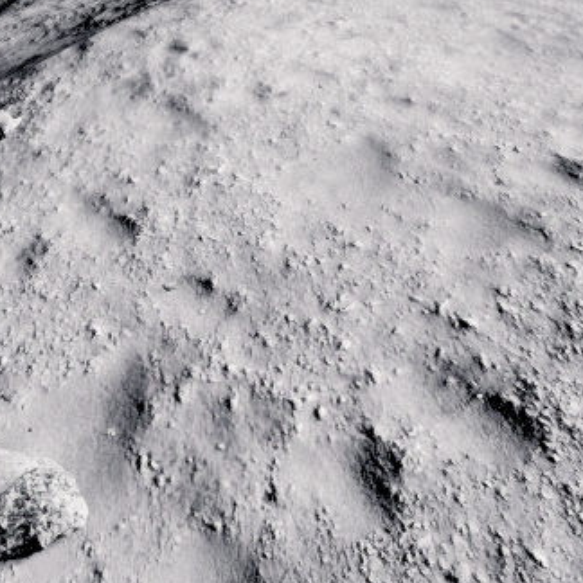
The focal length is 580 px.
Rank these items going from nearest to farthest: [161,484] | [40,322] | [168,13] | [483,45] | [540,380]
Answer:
[161,484]
[540,380]
[40,322]
[483,45]
[168,13]

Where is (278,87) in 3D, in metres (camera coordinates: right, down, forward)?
(-0.22, -3.06, 8.36)

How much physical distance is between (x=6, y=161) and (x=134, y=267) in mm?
3258

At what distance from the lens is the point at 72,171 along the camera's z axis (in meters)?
7.17

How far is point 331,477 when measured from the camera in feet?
13.7

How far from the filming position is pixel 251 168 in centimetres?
687

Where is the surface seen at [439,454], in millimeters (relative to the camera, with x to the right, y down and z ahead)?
(1018, 1117, 4220)

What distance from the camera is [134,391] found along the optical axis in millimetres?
4778

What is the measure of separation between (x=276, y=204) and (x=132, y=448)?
3068 mm

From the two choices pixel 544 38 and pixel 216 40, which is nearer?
pixel 544 38

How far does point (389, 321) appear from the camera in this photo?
5.05 m

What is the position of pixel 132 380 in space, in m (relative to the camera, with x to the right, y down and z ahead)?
(-1.36, 0.74, 4.85)

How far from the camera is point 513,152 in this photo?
6688 mm

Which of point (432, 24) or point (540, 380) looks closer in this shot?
point (540, 380)

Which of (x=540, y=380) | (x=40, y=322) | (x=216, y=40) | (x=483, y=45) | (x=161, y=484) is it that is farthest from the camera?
(x=216, y=40)

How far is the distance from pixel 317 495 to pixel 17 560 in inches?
81.9

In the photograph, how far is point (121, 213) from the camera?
6.46 metres

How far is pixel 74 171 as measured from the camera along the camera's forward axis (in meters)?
7.16

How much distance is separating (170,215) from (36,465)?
3.03 meters

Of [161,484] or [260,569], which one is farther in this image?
[161,484]

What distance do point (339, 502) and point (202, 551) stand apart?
961mm

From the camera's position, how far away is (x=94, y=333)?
5233 millimetres

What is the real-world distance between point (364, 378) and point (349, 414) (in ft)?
1.12
